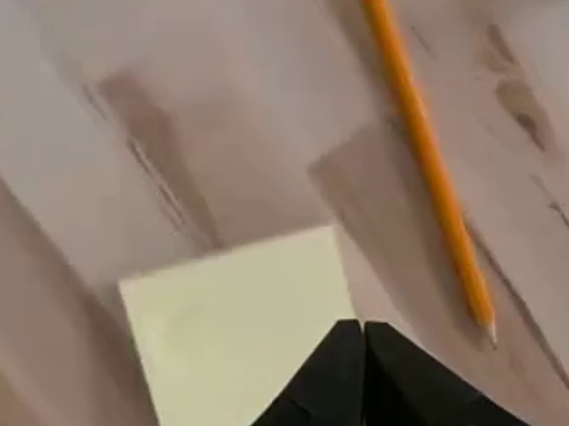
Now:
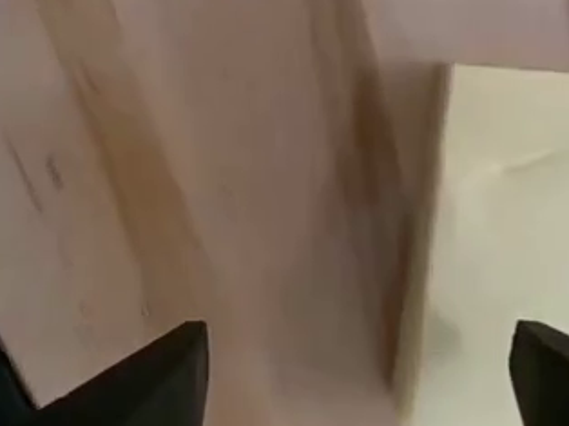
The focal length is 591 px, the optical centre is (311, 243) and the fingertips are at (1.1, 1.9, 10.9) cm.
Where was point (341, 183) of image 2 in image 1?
[101, 360]
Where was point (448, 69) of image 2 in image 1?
[117, 285]
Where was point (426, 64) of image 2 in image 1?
[110, 283]
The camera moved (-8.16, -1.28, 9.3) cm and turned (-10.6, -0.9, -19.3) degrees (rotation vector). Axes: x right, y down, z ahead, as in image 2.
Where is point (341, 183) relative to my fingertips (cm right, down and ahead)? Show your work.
Match in image 1: (101, 360)
Lens distortion: small
Without the rotation = (101, 360) rotated by (10.6, 0.9, 19.3) degrees = (105, 178)
Disparity in x = 105 - 341 = -236 px
Pixels from centre = 105 - 311 = -206 px
Depth = (focal length · move right - pixels from centre · move ahead) / disparity = (591 · (-8.16) - (-206) · 9.3) / (-236) = (-4822.56 - (-1915.8)) / (-236) = -2906.76 / (-236) = 12.3 cm
Right of the camera = (x - centre x) · depth / focal length = (341 - 311) · 12.3 / 591 = 0.6 cm
Down from the camera = (y - centre y) · depth / focal length = (183 - 243) · 12.3 / 591 = -1.2 cm
Offset = (right, down, depth) - fingertips = (0.6, -1.2, 12.3) - (1.1, 1.9, 10.9) = (-0.5, -3.1, 1.4) cm
Is that point where the fingertips would close? no
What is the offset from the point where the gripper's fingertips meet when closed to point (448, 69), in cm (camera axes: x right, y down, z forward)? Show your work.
Match in image 1: (117, 285)
Lens distortion: small
Without the rotation = (117, 285) rotated by (10.6, 0.9, 19.3) degrees = (140, 112)
Disparity in x = 140 - 448 = -308 px
Pixels from centre = 140 - 311 = -171 px
Depth = (focal length · move right - pixels from centre · move ahead) / disparity = (591 · (-8.16) - (-171) · 9.3) / (-308) = (-4822.56 - (-1590.3)) / (-308) = -3232.26 / (-308) = 10.5 cm
Right of the camera = (x - centre x) · depth / focal length = (448 - 311) · 10.5 / 591 = 2.4 cm
Down from the camera = (y - centre y) · depth / focal length = (69 - 243) · 10.5 / 591 = -3.1 cm
Offset = (right, down, depth) - fingertips = (2.4, -3.1, 10.5) - (1.1, 1.9, 10.9) = (1.3, -5.0, -0.4) cm
Is that point where the fingertips would close? no
